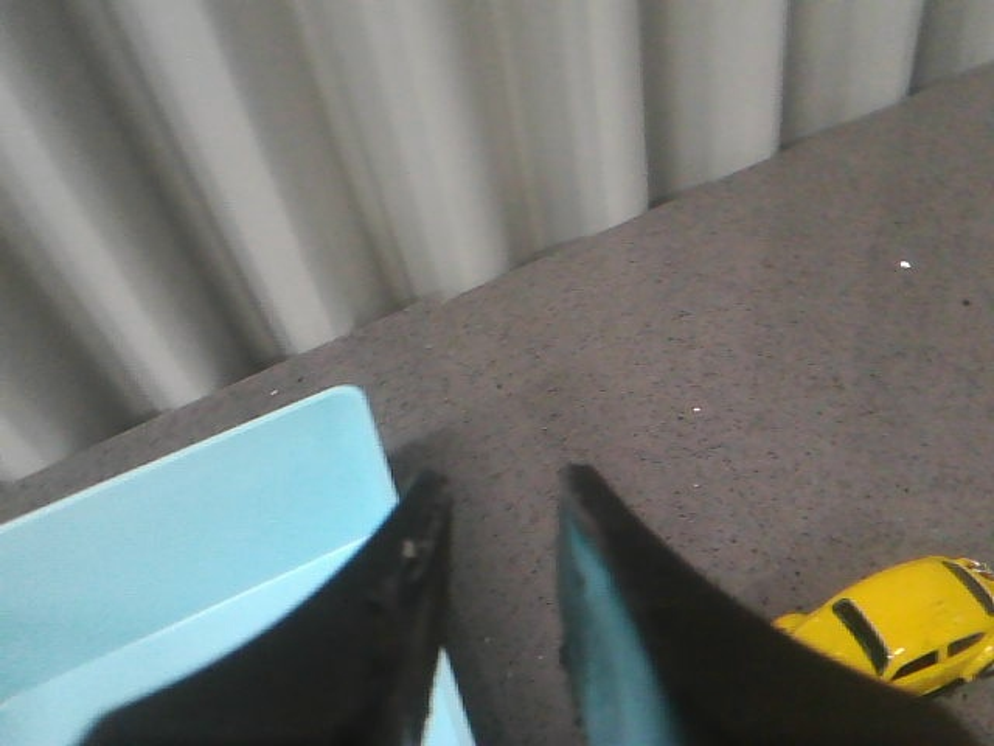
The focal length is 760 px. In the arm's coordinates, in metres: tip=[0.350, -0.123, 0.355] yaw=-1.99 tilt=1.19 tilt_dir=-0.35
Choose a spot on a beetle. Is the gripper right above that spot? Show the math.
Beetle: pixel (909, 622)
Spot straight below the gripper: (495, 559)
Error right in the picture ~ 0.131 m
Error up in the picture ~ 0.081 m (measured parallel to the ground, though from here the point appears below the landing spot)
Picture right, in the arm's axes = (cos(yaw), sin(yaw)) = (cos(-1.99), sin(-1.99)) = (-0.407, -0.913)
Picture up, in the arm's axes = (-sin(yaw), cos(yaw)) = (0.913, -0.407)
Move = error right * picture right + error up * picture up = 0.131 * (-0.407, -0.913) + 0.081 * (0.913, -0.407) = (0.021, -0.153) m
Target = tip + move = (0.350, -0.123) + (0.021, -0.153) = (0.371, -0.276) m
Length of the move = sqrt(0.021**2 + (-0.153)**2) = 0.154 m
Lined up (within 0.02 m)? 0.154 >= 0.02, so no
